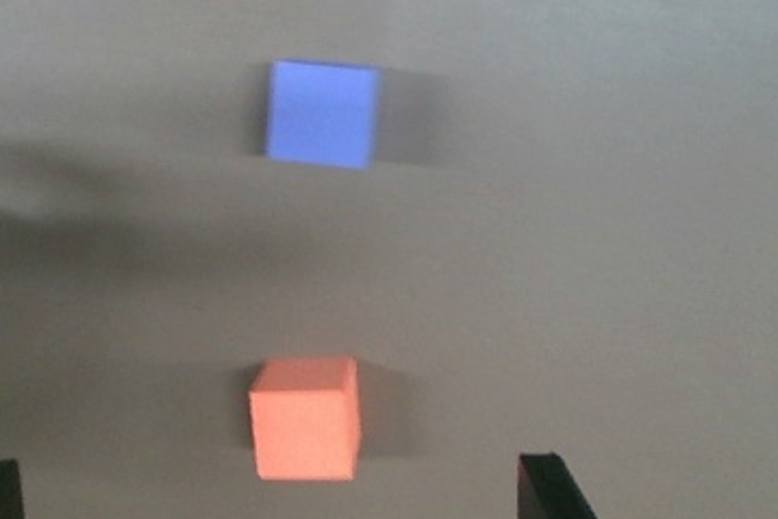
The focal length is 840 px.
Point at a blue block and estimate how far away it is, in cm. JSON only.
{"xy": [324, 103], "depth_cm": 50.9}
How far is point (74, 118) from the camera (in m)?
0.596
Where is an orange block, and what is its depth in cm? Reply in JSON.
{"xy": [305, 400], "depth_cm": 54.1}
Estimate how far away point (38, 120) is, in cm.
60.0
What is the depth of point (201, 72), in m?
0.578
